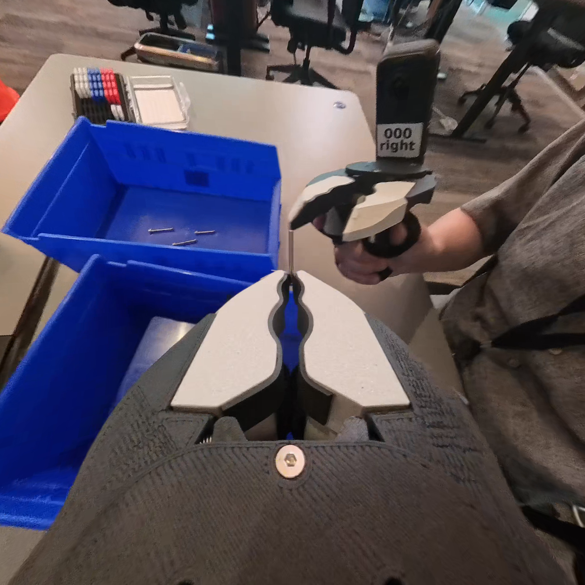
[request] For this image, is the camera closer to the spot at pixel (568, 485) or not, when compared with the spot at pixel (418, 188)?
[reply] No
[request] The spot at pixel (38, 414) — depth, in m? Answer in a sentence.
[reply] Relative to the camera, the spot at pixel (38, 414) sits at a depth of 0.220 metres.
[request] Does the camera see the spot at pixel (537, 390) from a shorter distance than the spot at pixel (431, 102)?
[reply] No
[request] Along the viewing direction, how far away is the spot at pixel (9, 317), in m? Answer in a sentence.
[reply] The depth of the spot at pixel (9, 317) is 0.311 metres.
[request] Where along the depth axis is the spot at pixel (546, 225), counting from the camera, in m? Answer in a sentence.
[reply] Measured from the camera, the spot at pixel (546, 225) is 0.302 metres away.
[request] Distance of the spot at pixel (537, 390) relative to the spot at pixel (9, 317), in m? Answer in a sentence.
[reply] The estimated distance from the spot at pixel (537, 390) to the spot at pixel (9, 317) is 0.697 metres.
